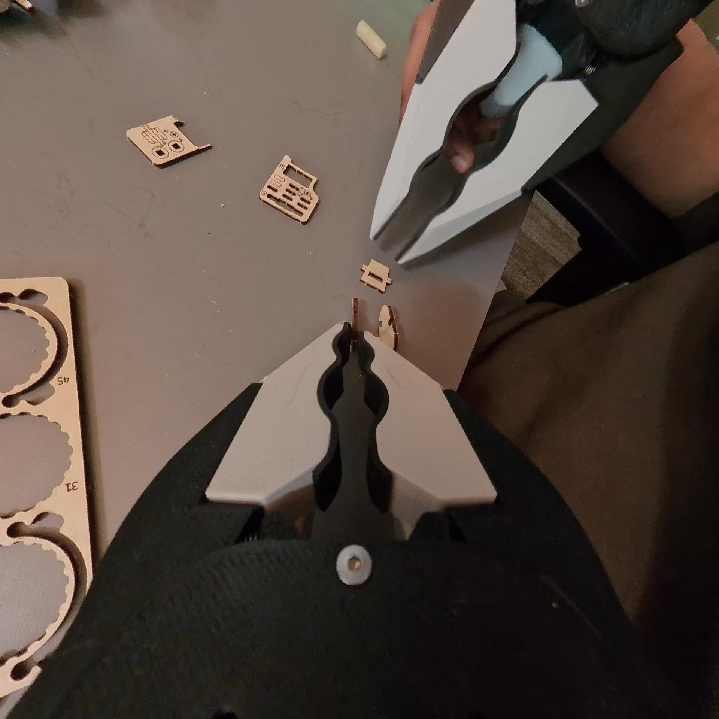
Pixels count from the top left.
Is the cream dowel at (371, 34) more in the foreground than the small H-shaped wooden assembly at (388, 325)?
No.
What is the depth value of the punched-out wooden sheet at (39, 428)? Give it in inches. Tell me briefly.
Its depth is about 4 inches.
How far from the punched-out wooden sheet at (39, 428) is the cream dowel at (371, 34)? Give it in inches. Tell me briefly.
13 inches or so.
